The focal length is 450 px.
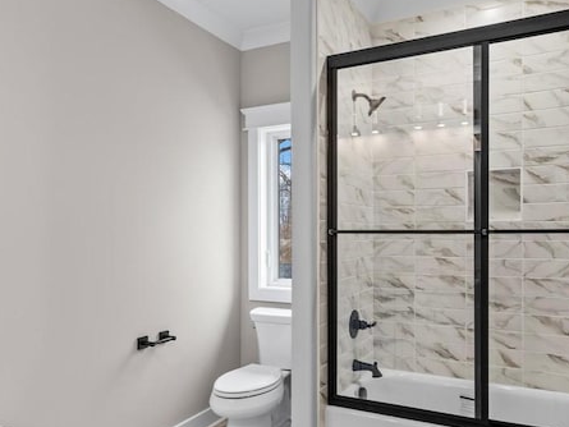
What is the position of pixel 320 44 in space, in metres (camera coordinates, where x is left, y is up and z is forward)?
(-0.18, 0.81, 2.19)

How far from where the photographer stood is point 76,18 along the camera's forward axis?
87.6 inches

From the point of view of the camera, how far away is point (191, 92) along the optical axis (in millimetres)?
2874

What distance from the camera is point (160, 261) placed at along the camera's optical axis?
264 cm

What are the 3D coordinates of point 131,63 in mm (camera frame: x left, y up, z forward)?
(802, 791, 2497)

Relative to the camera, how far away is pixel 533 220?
6.65 ft

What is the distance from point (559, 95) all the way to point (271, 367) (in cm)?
217

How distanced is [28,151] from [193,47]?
128 centimetres

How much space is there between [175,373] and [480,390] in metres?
1.70

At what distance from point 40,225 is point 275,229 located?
62.3 inches

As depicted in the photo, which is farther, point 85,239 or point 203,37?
point 203,37

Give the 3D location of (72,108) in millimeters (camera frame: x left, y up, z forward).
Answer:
(971, 484, 2196)

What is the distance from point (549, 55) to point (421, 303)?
1.32 meters

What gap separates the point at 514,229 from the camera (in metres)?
1.99

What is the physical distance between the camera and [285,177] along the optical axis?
10.8ft

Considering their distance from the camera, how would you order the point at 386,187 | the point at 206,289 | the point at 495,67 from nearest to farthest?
the point at 495,67, the point at 386,187, the point at 206,289

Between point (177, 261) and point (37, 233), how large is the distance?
0.84 metres

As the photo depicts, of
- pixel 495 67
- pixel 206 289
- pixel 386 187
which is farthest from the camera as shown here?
pixel 206 289

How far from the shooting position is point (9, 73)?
6.45ft

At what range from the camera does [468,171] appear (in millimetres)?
2050

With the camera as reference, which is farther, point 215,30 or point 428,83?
point 215,30

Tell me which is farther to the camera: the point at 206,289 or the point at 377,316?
the point at 206,289

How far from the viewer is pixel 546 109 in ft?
6.92
